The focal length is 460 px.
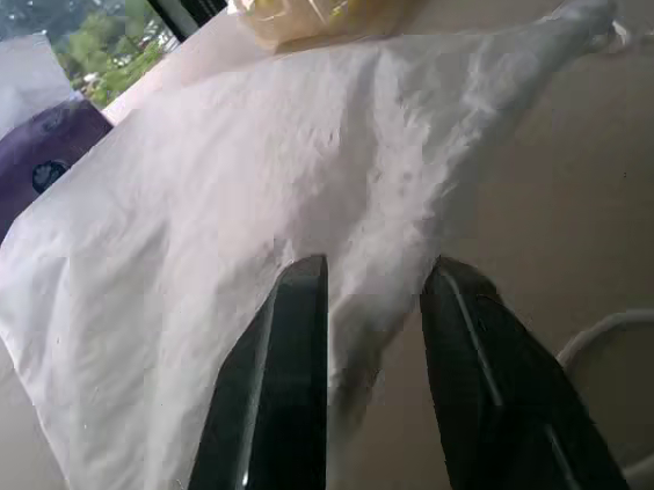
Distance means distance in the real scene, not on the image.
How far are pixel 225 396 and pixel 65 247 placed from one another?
22.0cm

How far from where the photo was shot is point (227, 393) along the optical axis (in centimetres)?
6.4

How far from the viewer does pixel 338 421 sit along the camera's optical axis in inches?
3.09

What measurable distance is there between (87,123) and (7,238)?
0.359 ft

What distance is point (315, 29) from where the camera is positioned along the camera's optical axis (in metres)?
0.332

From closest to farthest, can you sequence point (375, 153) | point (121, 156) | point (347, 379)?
point (347, 379), point (375, 153), point (121, 156)

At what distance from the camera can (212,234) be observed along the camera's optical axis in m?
0.174

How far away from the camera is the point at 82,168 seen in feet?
0.991

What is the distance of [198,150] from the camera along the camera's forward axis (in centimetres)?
22.5

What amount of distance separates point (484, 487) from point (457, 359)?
0.059ft

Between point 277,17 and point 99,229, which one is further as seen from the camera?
point 277,17

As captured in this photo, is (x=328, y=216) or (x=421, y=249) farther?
(x=328, y=216)

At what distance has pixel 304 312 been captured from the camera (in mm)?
72

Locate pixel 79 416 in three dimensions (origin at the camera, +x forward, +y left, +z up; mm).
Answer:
(165, 90, -62)

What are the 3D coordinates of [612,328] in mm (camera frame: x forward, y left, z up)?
(109, -69, -20)

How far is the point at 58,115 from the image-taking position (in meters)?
0.345

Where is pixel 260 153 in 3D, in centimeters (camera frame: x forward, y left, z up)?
(17.8, 2.6, 3.6)

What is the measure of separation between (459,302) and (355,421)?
28 millimetres

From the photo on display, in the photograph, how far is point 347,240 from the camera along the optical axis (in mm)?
120

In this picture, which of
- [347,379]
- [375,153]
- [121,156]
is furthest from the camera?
[121,156]

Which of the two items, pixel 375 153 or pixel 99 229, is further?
pixel 99 229

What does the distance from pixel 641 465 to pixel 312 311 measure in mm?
77

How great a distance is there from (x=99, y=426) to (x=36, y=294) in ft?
0.351
